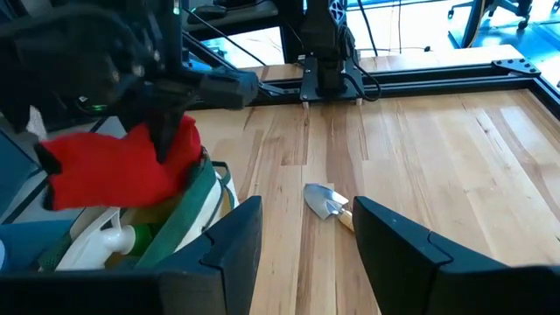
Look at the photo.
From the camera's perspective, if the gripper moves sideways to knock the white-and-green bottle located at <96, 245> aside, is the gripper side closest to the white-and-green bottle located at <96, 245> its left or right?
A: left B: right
A
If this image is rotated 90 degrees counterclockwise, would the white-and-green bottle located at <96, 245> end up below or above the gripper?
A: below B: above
A
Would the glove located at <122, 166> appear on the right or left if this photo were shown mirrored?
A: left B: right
B
